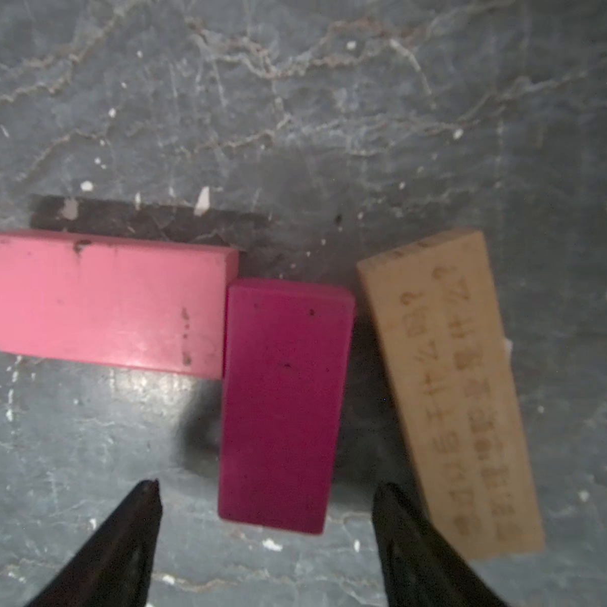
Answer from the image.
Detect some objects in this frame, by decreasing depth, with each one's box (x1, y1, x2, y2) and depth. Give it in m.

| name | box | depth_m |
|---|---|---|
| pink block | [219, 279, 355, 534] | 0.078 |
| brown cardboard box | [358, 229, 544, 559] | 0.073 |

